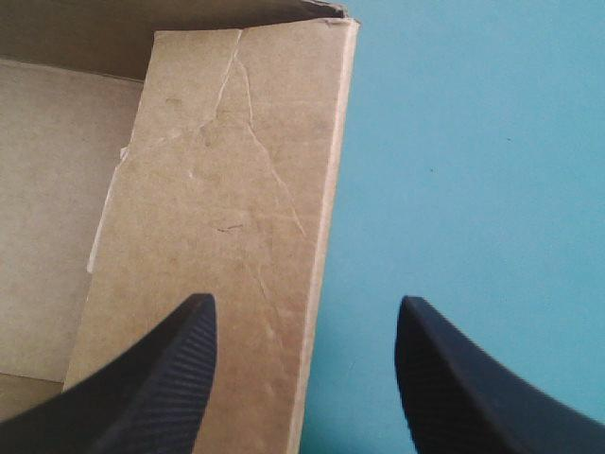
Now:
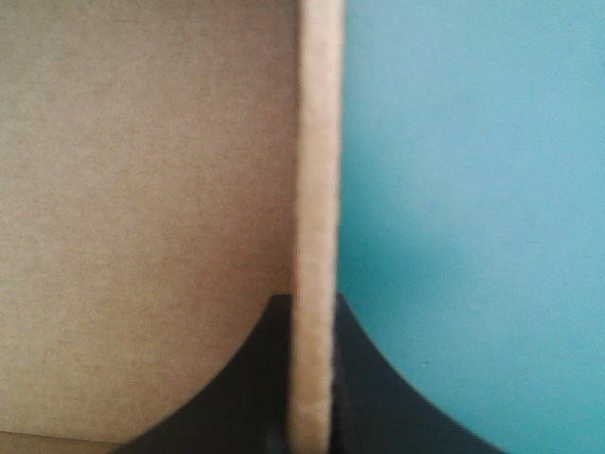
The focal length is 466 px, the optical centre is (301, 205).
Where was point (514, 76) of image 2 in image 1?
[387, 176]
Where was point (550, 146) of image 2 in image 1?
[411, 214]
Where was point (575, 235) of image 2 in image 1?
[432, 265]
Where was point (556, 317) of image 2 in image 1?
hidden
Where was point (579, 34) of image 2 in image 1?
[418, 155]
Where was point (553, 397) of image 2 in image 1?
hidden
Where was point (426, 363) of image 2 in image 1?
[355, 356]
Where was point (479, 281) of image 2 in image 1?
[382, 297]
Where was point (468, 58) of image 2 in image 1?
[361, 167]
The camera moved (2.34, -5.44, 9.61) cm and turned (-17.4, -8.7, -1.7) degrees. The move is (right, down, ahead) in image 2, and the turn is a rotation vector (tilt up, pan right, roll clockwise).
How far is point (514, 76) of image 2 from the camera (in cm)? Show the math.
In image 1: (387, 176)
Lens distortion: small
With the camera's turn undone = (387, 176) rotated by (17.4, 8.7, 1.7) degrees = (476, 26)
Disparity in y = 26 − 76 = -50 px
Pixels from centre = 26 − 205 = -179 px
Depth = (focal length × move down − pixels from centre × move ahead) / disparity = (466 × (-5.44) − (-179) × 9.61) / (-50) = (-2535.04 − (-1720.19)) / (-50) = -814.85 / (-50) = 16.3 cm
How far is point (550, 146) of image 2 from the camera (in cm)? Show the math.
In image 1: (411, 214)
Lens distortion: small
With the camera's turn undone = (411, 214) rotated by (17.4, 8.7, 1.7) degrees = (498, 70)
Disparity in y = 70 − 146 = -76 px
Pixels from centre = 70 − 205 = -135 px
Depth = (focal length × move down − pixels from centre × move ahead) / disparity = (466 × (-5.44) − (-135) × 9.61) / (-76) = (-2535.04 − (-1297.35)) / (-76) = -1237.69 / (-76) = 16.3 cm
